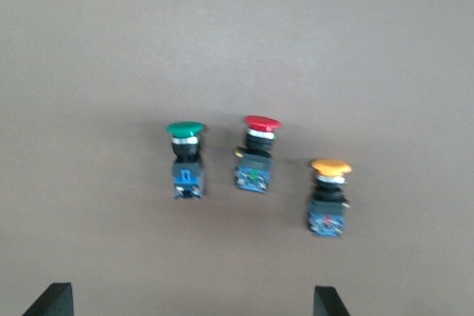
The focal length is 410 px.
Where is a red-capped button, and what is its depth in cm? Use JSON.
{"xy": [258, 123], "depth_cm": 42.9}
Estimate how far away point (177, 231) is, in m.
0.480
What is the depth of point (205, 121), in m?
0.460
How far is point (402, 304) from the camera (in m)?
0.482
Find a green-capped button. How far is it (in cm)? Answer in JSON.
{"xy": [180, 129], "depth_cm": 42.6}
